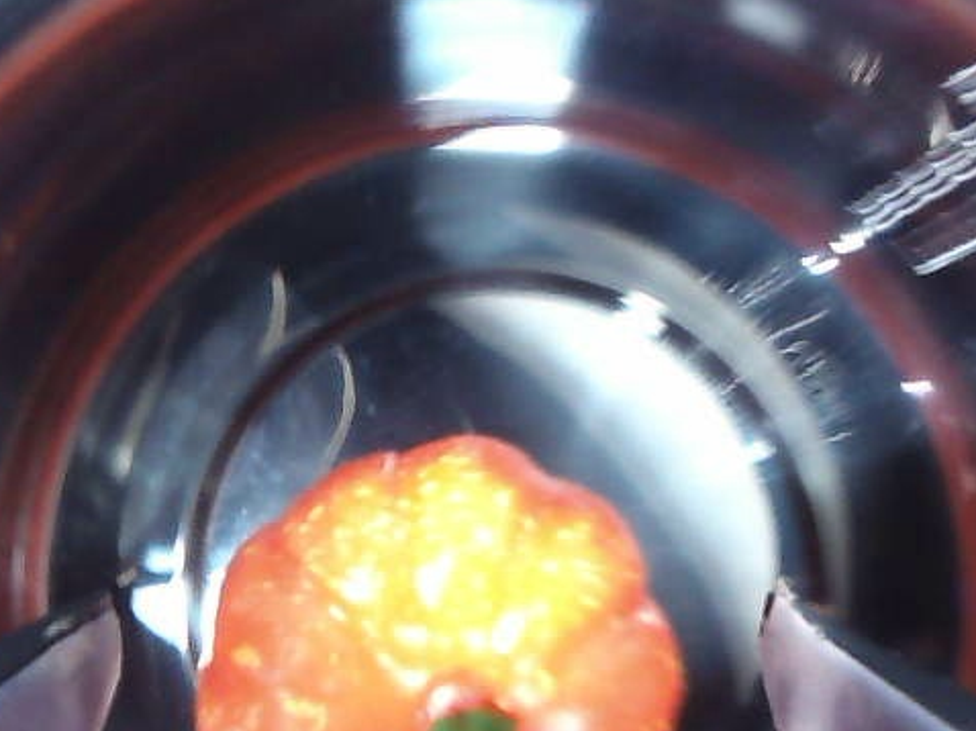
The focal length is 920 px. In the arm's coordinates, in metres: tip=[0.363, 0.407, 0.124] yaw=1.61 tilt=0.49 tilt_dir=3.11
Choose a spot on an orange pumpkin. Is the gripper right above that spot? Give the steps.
Orange pumpkin: at (440, 646)
Where the gripper would land: (442, 615)
Gap right in the picture ≈ 0.000 m
Gap up in the picture ≈ -0.004 m
Picture right, in the arm's axes = (cos(yaw), sin(yaw)) = (cos(1.61), sin(1.61)) = (-0.039, 0.999)
Picture up, in the arm's axes = (-sin(yaw), cos(yaw)) = (-0.999, -0.039)
Move = gap right * picture right + gap up * picture up = 0.000 * (-0.039, 0.999) + (-0.004) * (-0.999, -0.039) = (0.004, 0.000) m
Goal = tip + move = (0.363, 0.407) + (0.004, 0.000) = (0.367, 0.407) m
Distance to move = sqrt(0.004^2 + 0.000^2) = 0.004 m
Lined up (within 0.02 m)? 0.004 < 0.02, so yes
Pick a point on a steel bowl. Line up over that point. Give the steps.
Steel bowl: at (631, 195)
Where the gripper would land: (442, 615)
Gap right in the picture ≈ 0.040 m
Gap up in the picture ≈ 0.083 m
Picture right, in the arm's axes = (cos(yaw), sin(yaw)) = (cos(1.61), sin(1.61)) = (-0.039, 0.999)
Picture up, in the arm's axes = (-sin(yaw), cos(yaw)) = (-0.999, -0.039)
Move = gap right * picture right + gap up * picture up = 0.040 * (-0.039, 0.999) + 0.083 * (-0.999, -0.039) = (-0.084, 0.037) m
Goal = tip + move = (0.363, 0.407) + (-0.084, 0.037) = (0.279, 0.444) m
Distance to move = sqrt((-0.084)^2 + 0.037^2) = 0.092 m
Lined up already (within 0.02 m)? 0.092 >= 0.02, so no
